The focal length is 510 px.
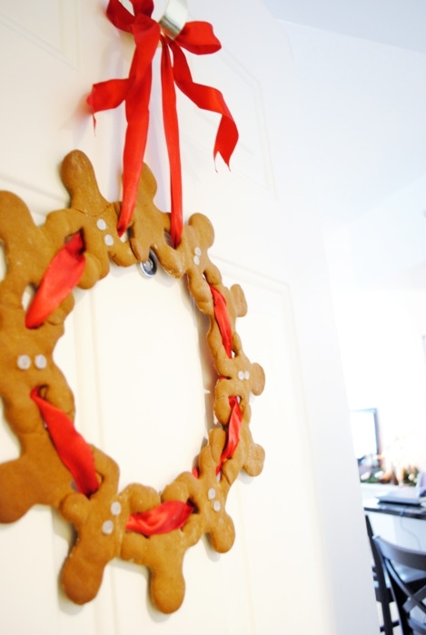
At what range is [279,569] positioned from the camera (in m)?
0.63

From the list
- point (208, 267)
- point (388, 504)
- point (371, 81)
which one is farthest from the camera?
point (388, 504)

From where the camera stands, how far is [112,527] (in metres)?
0.40

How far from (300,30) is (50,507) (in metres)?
1.52

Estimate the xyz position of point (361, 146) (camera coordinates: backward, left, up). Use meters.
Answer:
(-2.41, -0.70, 0.80)

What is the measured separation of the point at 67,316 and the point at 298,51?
1524mm

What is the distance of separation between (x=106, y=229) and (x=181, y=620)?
37 centimetres

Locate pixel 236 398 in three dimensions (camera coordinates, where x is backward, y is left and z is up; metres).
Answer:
(-0.59, -0.03, -0.09)

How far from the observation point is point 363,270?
126 inches

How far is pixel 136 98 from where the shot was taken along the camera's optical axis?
506 millimetres

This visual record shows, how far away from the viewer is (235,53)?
33.3 inches

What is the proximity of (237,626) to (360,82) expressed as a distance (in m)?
1.87

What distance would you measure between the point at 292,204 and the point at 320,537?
21.4 inches

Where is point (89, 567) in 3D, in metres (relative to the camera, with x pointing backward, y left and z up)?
(-0.38, 0.09, -0.19)

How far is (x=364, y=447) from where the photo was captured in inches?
162

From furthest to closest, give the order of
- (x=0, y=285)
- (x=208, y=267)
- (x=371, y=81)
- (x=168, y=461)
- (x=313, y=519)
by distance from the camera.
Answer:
(x=371, y=81) → (x=313, y=519) → (x=208, y=267) → (x=168, y=461) → (x=0, y=285)

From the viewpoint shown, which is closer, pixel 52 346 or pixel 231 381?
pixel 52 346

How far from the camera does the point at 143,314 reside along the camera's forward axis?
1.73 feet

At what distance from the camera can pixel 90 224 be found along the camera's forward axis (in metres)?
0.46

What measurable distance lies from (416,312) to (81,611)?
352 cm

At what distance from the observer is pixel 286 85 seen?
101cm

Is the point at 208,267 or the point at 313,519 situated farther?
the point at 313,519

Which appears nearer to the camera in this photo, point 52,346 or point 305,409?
point 52,346
